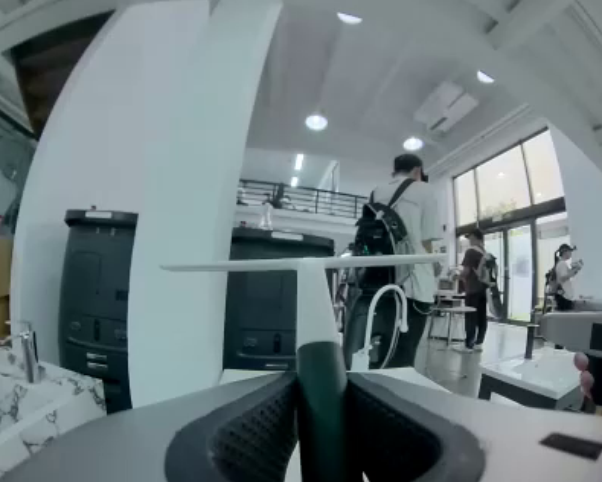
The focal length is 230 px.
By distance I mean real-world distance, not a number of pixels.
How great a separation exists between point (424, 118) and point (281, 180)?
4182 mm

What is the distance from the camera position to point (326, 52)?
4.000 metres

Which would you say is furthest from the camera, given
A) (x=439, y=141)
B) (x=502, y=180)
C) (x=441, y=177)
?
(x=441, y=177)

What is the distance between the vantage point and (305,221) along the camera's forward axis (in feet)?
20.740

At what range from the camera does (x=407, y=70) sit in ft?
13.015

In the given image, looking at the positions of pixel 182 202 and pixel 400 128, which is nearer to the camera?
pixel 182 202

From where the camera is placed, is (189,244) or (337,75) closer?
(189,244)

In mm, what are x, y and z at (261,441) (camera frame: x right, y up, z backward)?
(-16, -75, -68)

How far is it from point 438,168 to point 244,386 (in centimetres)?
740.5

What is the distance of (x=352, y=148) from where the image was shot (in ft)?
20.294

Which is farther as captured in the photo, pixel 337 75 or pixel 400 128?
pixel 400 128

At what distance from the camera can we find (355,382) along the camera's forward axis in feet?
0.291

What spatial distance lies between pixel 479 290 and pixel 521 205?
11.217ft

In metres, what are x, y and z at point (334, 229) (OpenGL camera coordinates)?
(0.940, 0.329, -6.422)

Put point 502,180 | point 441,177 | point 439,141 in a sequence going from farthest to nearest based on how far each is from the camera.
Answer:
point 441,177
point 439,141
point 502,180

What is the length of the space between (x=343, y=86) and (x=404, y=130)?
2.027 meters

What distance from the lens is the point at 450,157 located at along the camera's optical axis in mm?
5360

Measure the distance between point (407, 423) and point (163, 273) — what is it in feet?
1.953

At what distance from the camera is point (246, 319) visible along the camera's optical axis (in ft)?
2.981

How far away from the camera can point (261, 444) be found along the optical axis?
0.067 m

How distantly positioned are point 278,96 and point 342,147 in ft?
7.051

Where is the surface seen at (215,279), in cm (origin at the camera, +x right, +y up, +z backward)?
(-23.5, -10.4, -61.0)

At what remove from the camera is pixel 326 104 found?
5277 mm
